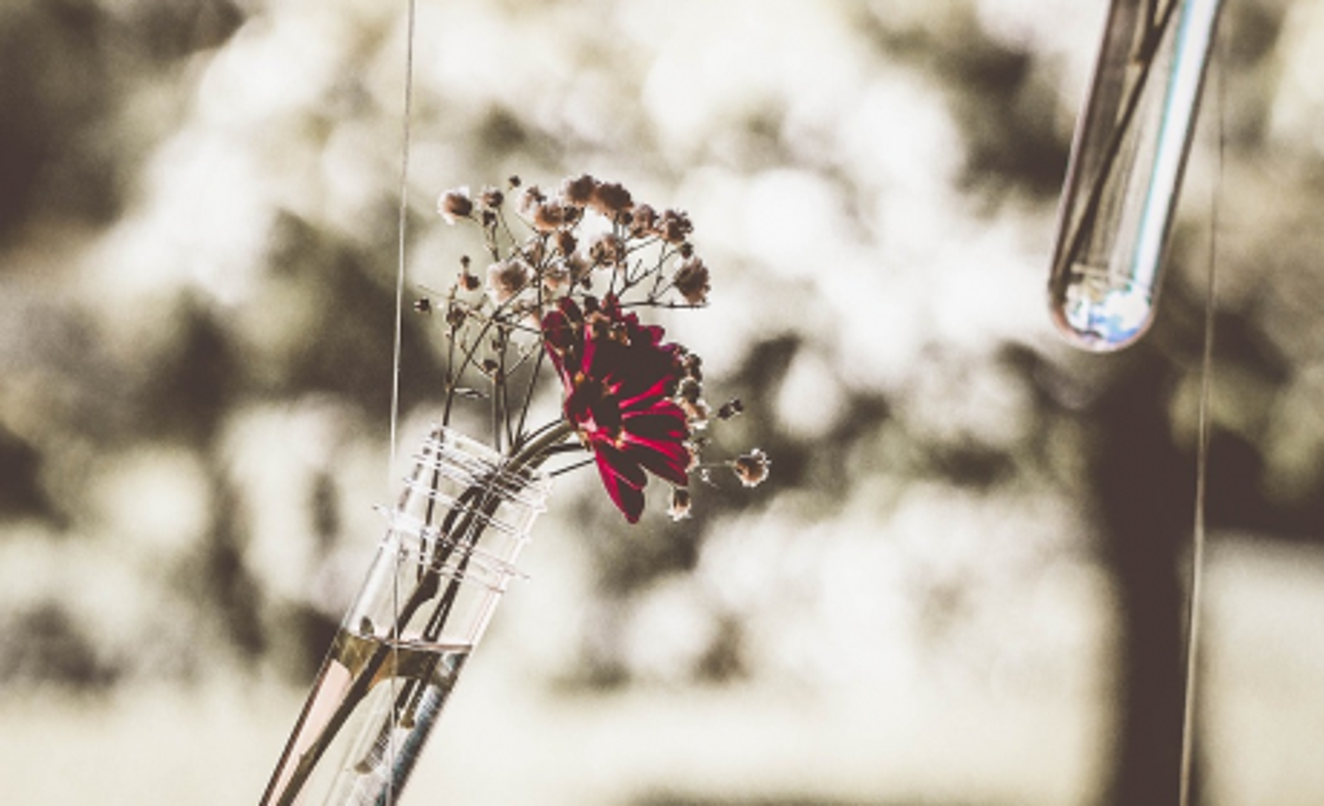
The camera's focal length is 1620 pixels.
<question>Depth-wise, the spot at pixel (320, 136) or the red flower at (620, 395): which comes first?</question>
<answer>The red flower at (620, 395) is in front.</answer>
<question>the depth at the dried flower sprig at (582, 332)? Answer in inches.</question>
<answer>It's 13.1 in away.</answer>
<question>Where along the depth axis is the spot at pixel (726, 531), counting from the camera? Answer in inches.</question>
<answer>It's roughly 17.8 in from the lens.</answer>
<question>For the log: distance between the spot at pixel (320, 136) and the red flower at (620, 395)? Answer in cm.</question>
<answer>About 14.5 cm.</answer>
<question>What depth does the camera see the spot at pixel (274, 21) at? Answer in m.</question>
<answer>That's 0.424 m.</answer>
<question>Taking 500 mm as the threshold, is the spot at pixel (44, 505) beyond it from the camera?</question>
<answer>No.</answer>
